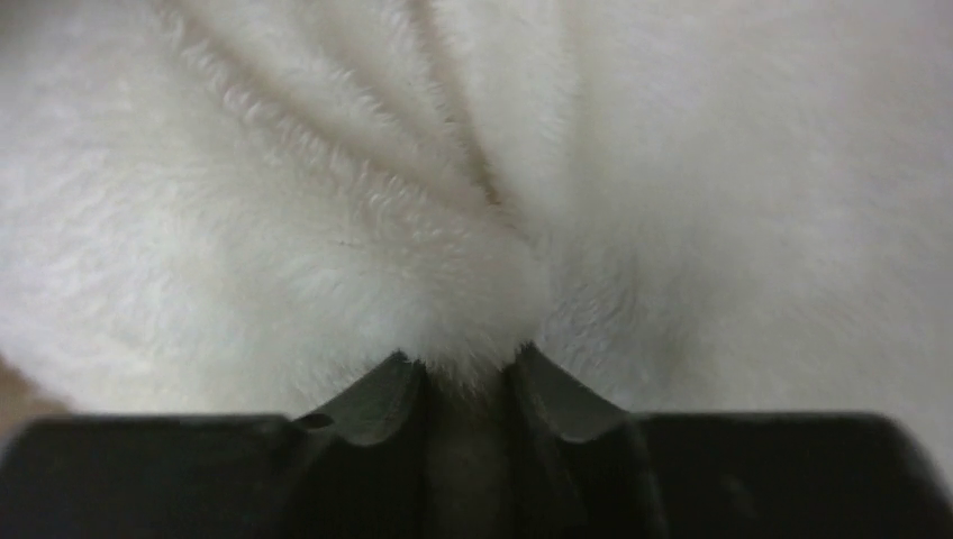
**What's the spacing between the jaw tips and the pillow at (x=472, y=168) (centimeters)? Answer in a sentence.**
From the end effector fingertips to the pillow at (x=472, y=168) it is 4.8 cm.

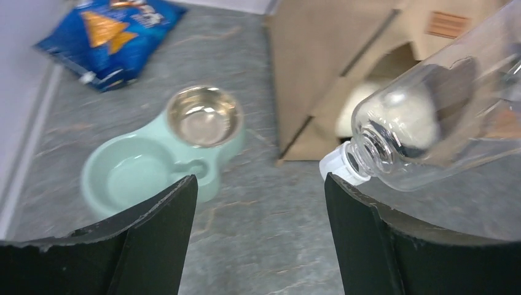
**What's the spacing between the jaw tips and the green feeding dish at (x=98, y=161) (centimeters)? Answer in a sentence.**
From the end effector fingertips to the green feeding dish at (x=98, y=161) it is 35.1 cm.

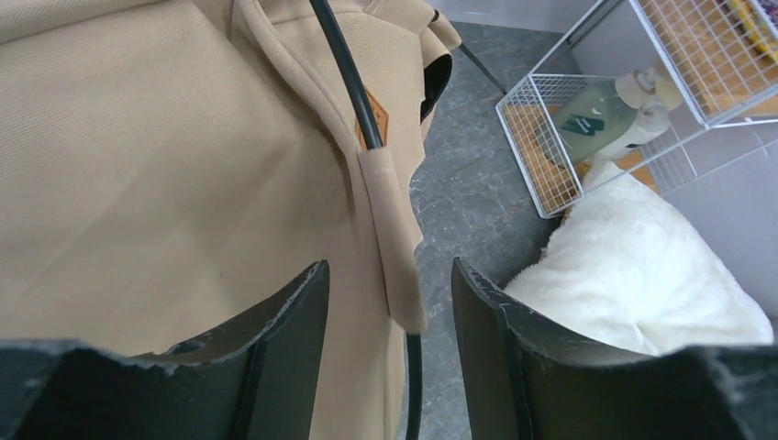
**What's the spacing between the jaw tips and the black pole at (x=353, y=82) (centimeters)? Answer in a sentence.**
From the end effector fingertips to the black pole at (x=353, y=82) it is 6.9 cm.

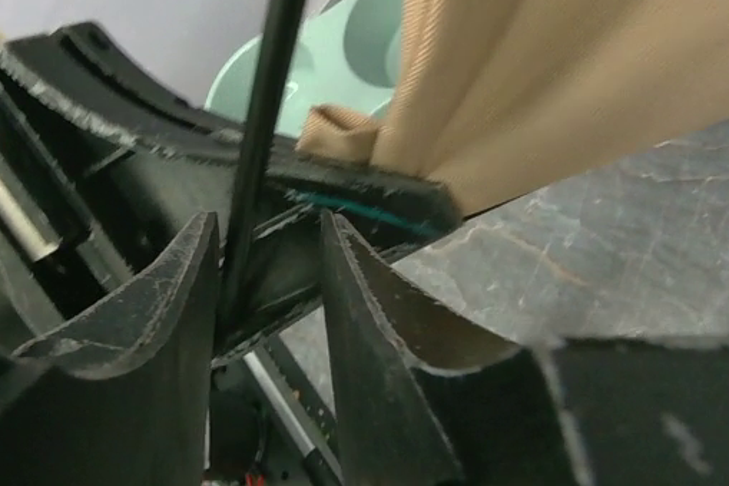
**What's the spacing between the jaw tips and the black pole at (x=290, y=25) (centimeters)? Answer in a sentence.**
From the end effector fingertips to the black pole at (x=290, y=25) it is 6.5 cm.

